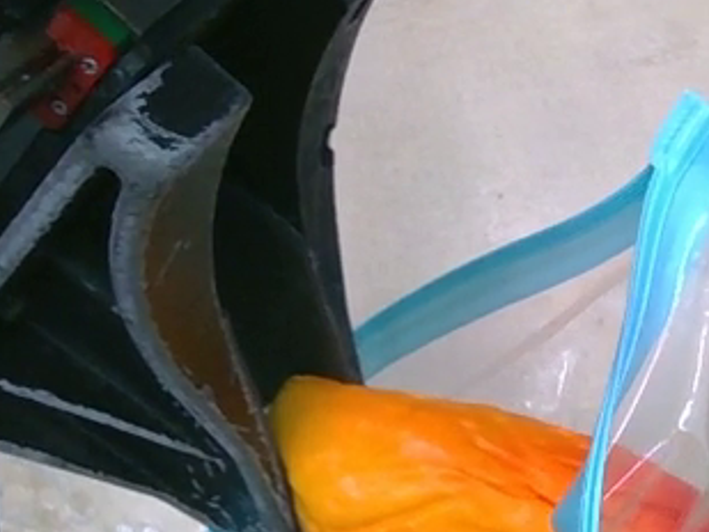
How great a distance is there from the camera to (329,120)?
18.7cm

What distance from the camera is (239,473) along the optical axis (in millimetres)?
193

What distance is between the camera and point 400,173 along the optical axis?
0.37 meters

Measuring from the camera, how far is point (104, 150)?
0.13m

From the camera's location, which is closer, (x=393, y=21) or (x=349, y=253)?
(x=349, y=253)

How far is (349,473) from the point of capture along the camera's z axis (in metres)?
0.20

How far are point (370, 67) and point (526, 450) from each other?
229 millimetres

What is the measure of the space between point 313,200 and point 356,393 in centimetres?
4.3

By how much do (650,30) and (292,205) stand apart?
237mm

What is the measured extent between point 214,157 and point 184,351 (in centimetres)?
3.6

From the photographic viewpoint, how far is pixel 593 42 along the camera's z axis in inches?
14.86

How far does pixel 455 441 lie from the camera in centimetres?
20.1

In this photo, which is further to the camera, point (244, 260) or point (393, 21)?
point (393, 21)

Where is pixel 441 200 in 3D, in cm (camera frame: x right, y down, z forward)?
(3.2, -2.3, 36.1)

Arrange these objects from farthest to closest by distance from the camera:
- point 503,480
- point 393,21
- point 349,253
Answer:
point 393,21 → point 349,253 → point 503,480

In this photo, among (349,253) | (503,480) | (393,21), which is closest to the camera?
(503,480)

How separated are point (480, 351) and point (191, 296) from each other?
0.596 feet

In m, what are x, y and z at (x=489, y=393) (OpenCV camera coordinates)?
(0.044, 0.041, 0.321)

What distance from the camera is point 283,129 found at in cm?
17.9

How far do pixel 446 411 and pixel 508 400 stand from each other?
0.376ft

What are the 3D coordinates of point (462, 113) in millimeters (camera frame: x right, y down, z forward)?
(41, -57, 377)

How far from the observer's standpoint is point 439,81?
1.269ft
